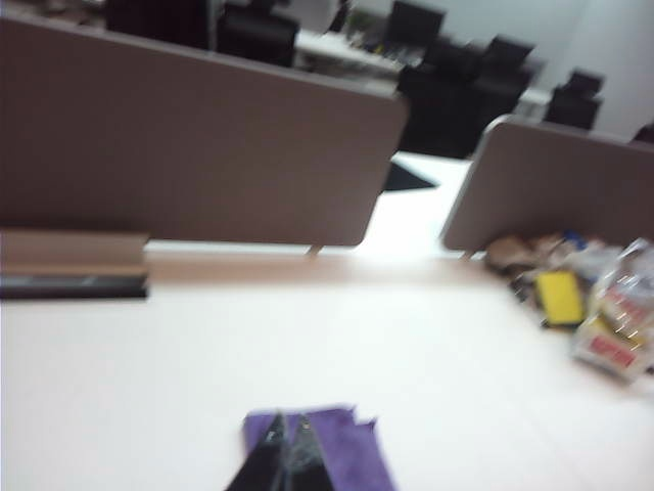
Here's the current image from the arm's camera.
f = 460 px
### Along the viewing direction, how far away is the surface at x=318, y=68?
The scene depth at the surface at x=318, y=68 is 329.3 cm.

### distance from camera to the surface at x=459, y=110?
The camera is separated from the surface at x=459, y=110 by 256.6 cm.

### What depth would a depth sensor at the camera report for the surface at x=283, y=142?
From the lens, the surface at x=283, y=142 is about 75.0 cm away.

